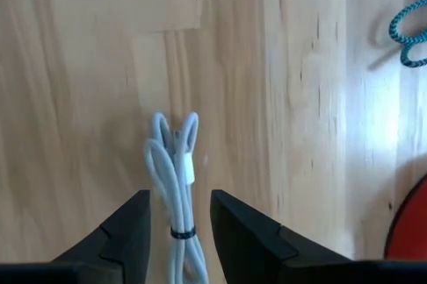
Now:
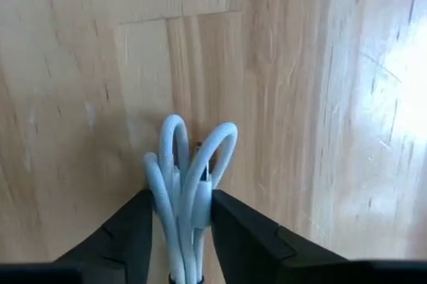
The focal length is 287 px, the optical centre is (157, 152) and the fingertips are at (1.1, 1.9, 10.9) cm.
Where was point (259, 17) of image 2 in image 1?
[221, 31]
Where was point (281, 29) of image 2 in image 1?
[236, 39]
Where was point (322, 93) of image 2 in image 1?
[267, 82]
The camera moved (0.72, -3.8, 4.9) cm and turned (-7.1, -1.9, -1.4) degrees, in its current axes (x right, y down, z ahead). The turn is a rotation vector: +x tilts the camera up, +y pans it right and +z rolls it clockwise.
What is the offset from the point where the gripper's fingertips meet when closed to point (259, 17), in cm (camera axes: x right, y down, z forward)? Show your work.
Match in image 1: (221, 31)
Lens distortion: small
With the camera's turn undone = (221, 31) rotated by (7.1, 1.9, 1.4) degrees = (239, -13)
Shift in y = -13 - 17 = -30 px
Pixels from centre = -13 - 152 = -165 px
Depth = (focal length * move down - pixels from centre * move ahead) / shift = (287 * (-3.8) - (-165) * 4.9) / (-30) = (-1090.6 - (-808.5)) / (-30) = -282.1 / (-30) = 9.4 cm
Right of the camera = (x - centre x) * depth / focal length = (259 - 157) * 9.4 / 287 = 3.3 cm
Down from the camera = (y - centre y) * depth / focal length = (17 - 152) * 9.4 / 287 = -4.4 cm
Offset = (right, down, depth) - fingertips = (3.3, -4.4, 9.4) - (1.1, 1.9, 10.9) = (2.2, -6.3, -1.5) cm
If I closed now, would that point be between the fingertips? no
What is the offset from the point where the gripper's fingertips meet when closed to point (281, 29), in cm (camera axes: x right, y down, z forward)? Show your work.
Match in image 1: (236, 39)
Lens distortion: small
With the camera's turn undone = (236, 39) rotated by (7.1, 1.9, 1.4) degrees = (255, -4)
Shift in y = -4 - 29 = -33 px
Pixels from centre = -4 - 152 = -156 px
Depth = (focal length * move down - pixels from centre * move ahead) / shift = (287 * (-3.8) - (-156) * 4.9) / (-33) = (-1090.6 - (-764.4)) / (-33) = -326.2 / (-33) = 9.9 cm
Right of the camera = (x - centre x) * depth / focal length = (281 - 157) * 9.9 / 287 = 4.3 cm
Down from the camera = (y - centre y) * depth / focal length = (29 - 152) * 9.9 / 287 = -4.2 cm
Offset = (right, down, depth) - fingertips = (4.3, -4.2, 9.9) - (1.1, 1.9, 10.9) = (3.2, -6.1, -1.0) cm
If I closed now, would that point be between the fingertips? no
